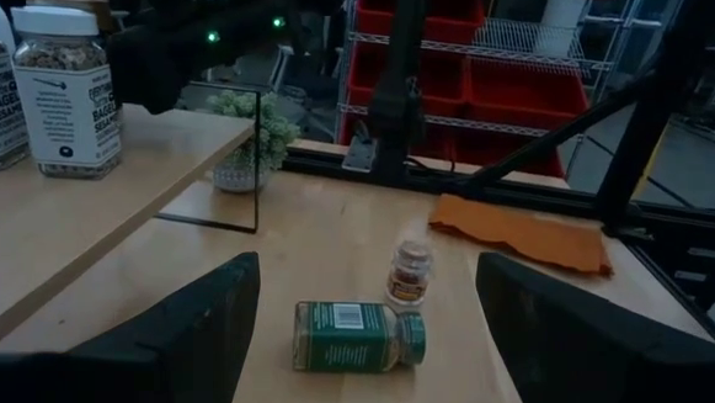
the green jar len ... 10.5 centimeters
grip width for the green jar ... 5.4 centimeters
